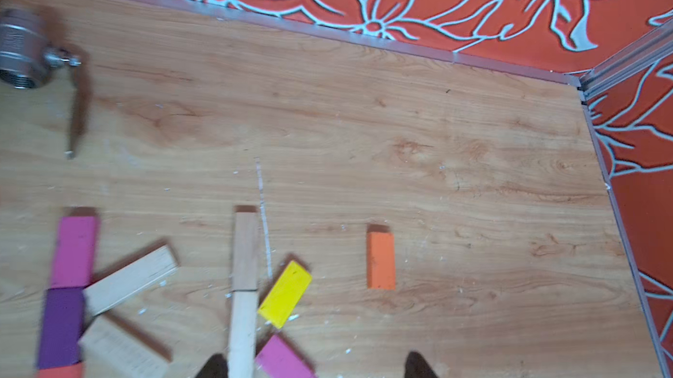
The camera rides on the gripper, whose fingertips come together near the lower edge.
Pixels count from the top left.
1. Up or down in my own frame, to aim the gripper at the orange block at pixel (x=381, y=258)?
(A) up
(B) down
B
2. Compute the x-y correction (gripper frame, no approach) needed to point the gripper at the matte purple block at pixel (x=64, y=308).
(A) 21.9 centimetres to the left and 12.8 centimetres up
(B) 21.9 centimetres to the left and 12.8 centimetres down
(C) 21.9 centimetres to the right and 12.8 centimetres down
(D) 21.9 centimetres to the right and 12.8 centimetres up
B
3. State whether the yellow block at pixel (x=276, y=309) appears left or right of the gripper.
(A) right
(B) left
B
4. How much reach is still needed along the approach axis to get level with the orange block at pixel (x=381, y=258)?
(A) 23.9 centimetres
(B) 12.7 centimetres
A
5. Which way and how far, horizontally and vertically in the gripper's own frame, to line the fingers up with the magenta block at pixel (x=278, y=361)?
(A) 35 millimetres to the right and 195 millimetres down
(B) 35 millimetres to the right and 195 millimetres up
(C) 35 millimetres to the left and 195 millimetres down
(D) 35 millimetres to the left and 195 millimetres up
C
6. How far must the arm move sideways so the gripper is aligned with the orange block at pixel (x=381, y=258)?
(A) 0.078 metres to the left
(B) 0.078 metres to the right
B
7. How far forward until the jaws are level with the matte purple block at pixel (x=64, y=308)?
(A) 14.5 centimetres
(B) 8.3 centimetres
A
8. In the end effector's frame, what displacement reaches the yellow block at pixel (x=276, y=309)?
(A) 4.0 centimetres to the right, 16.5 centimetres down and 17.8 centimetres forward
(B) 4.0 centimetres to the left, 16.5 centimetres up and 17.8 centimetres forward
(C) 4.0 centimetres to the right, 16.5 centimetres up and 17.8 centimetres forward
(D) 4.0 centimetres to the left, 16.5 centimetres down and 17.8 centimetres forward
D
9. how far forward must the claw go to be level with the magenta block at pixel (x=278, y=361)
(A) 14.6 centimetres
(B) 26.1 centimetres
A
